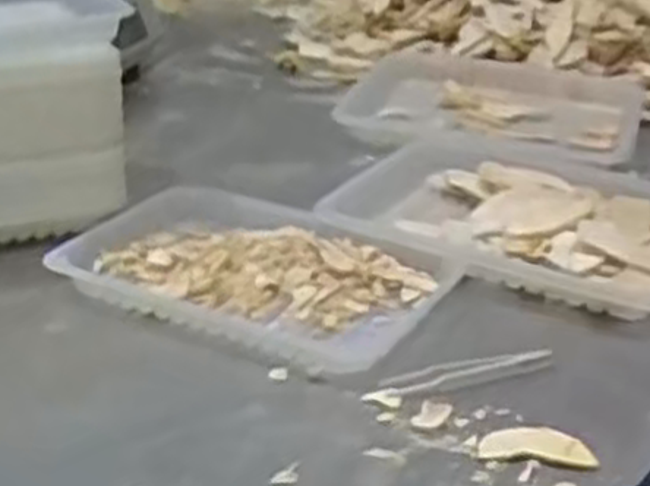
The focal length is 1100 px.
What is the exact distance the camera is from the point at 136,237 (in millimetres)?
783

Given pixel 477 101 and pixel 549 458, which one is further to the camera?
pixel 477 101

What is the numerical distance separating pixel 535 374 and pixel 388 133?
1.344 ft

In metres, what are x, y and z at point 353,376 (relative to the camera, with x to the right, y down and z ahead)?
(0.017, 0.077, 0.630)

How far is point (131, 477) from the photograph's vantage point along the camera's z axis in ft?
1.754

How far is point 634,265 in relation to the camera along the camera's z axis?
733mm

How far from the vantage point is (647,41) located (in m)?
1.128

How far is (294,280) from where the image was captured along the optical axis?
2.318ft

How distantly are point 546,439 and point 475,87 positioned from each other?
0.581 metres

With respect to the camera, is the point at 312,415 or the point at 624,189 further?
the point at 624,189

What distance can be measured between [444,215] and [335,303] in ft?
0.536

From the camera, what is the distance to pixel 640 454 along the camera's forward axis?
56.6 centimetres

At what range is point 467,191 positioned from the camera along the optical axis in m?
0.855

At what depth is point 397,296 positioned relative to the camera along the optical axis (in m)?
0.714

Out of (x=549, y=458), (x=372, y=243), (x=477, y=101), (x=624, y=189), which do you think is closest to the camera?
(x=549, y=458)

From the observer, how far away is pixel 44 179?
29.70 inches

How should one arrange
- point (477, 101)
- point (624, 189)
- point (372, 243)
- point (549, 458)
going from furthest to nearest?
point (477, 101)
point (624, 189)
point (372, 243)
point (549, 458)

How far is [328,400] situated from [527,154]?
1.229ft

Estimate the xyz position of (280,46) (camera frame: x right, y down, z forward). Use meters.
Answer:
(-0.047, -0.212, 1.225)

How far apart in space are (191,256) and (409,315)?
146 mm

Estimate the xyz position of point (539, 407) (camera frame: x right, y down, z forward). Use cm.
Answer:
(12.0, 9.2, 60.3)

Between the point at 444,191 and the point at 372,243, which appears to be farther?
the point at 444,191

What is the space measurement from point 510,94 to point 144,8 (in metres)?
0.359
